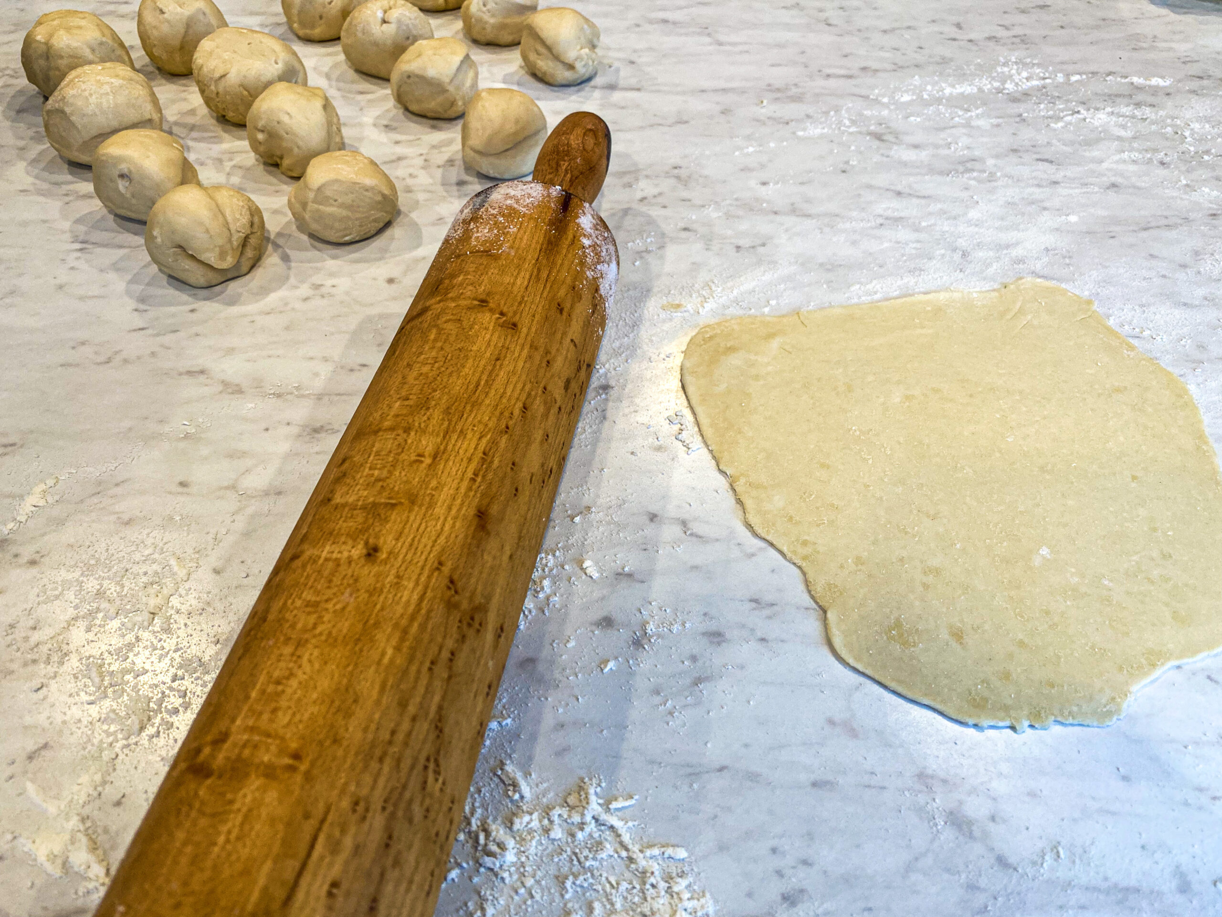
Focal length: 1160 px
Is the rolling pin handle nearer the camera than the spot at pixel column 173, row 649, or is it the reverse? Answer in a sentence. Of the two, the rolling pin handle and the spot at pixel column 173, row 649, the one nearest the camera is the spot at pixel column 173, row 649.
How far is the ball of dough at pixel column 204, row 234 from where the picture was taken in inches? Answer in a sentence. The estimated depth of the ball of dough at pixel column 204, row 234 from the camera is 19.0 inches.
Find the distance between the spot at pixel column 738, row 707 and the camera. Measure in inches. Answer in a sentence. In this image, the depth of the spot at pixel column 738, row 707 is roughly 15.1 inches.
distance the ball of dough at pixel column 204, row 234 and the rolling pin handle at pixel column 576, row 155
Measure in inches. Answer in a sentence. The distance separating the ball of dough at pixel column 204, row 234 and the rolling pin handle at pixel column 576, row 155 is roughly 6.2 inches.
